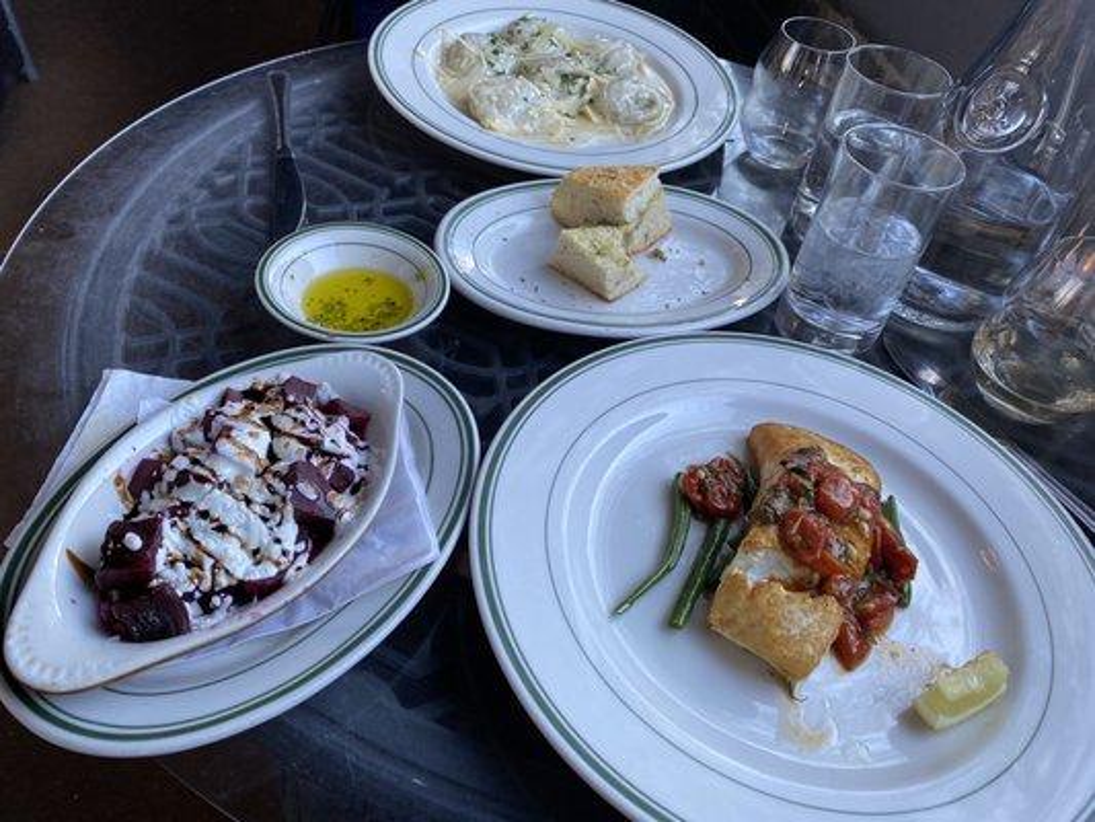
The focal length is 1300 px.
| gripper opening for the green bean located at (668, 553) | 0.7 cm |
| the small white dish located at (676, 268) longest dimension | 18.3 cm |
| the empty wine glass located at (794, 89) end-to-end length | 9.0 cm |
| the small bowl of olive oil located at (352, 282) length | 9.4 cm |
